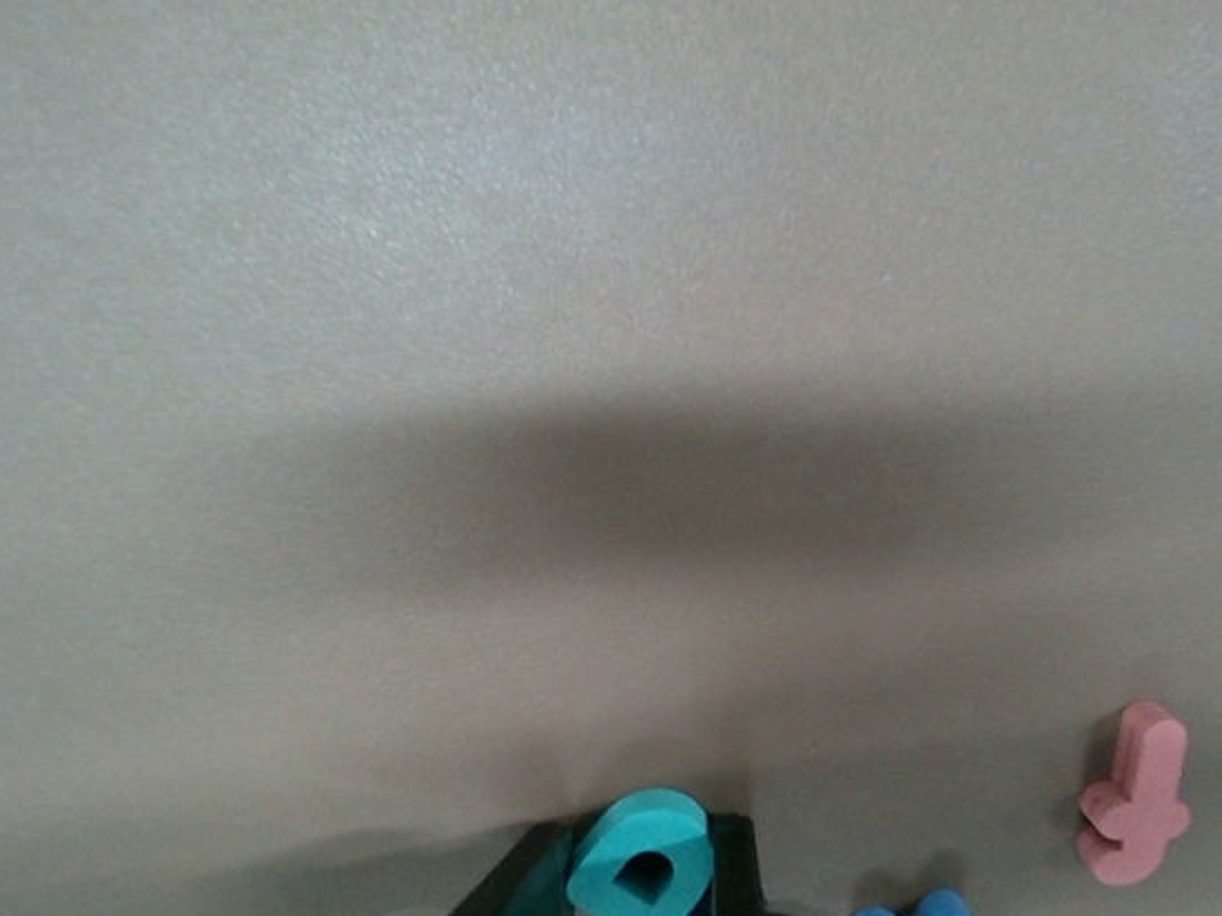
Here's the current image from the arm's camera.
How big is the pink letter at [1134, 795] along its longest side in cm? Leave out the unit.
3.4
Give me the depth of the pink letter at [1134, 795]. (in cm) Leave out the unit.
15.6
